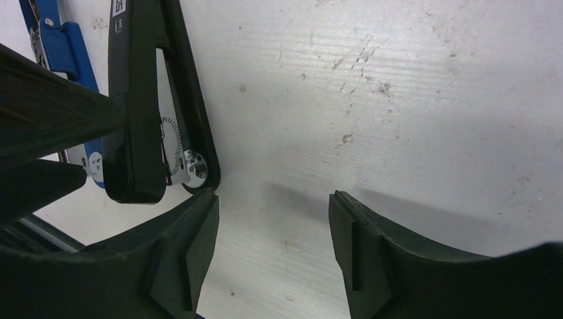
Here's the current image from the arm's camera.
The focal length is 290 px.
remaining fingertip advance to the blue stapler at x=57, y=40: 15.6 centimeters.
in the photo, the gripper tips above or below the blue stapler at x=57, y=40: Below.
